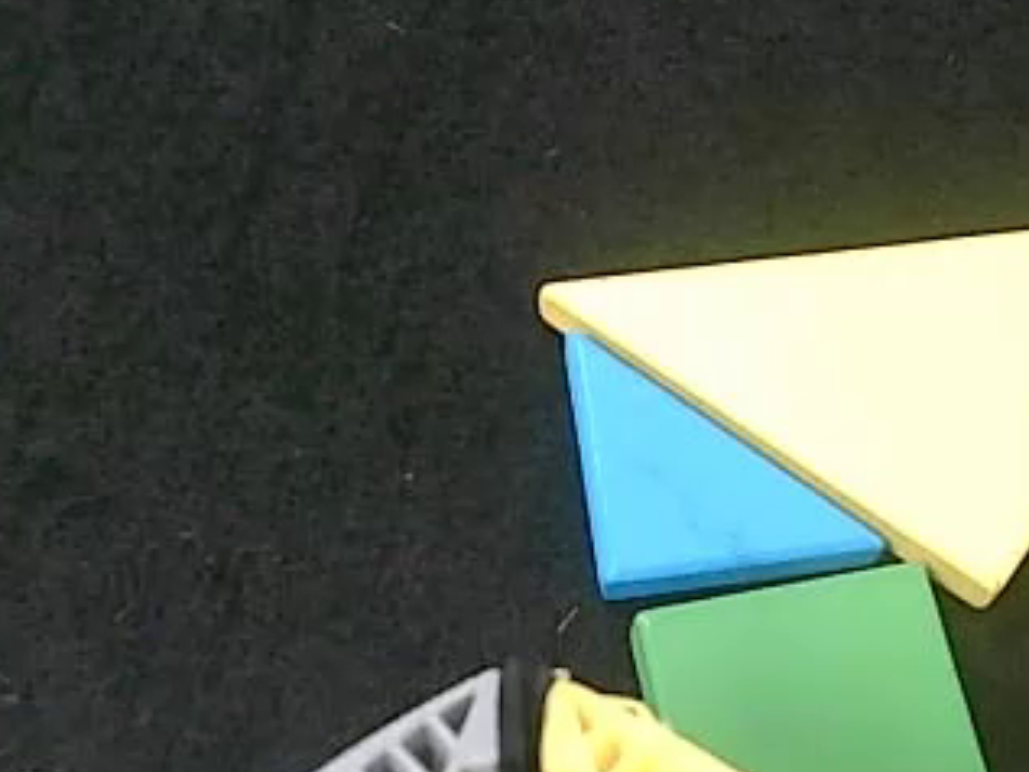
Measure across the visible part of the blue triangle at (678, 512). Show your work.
Real size ≈ 2.4 cm
Opposite edges: (621, 597), (731, 436)
Size in the image = √((731 − 621)² + (597 − 436)²) = 195 px
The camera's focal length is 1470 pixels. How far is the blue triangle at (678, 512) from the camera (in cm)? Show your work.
Distance from the camera = focal length × real size / size in the image = 1470 × 2.4 / 195 = 18.1 cm
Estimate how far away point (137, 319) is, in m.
0.194
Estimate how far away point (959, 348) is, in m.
0.188
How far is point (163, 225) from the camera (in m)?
0.200
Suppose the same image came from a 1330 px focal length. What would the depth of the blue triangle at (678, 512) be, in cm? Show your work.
Distance from the camera = focal length × real size / size in the image = 1330 × 2.4 / 195 = 16.4 cm
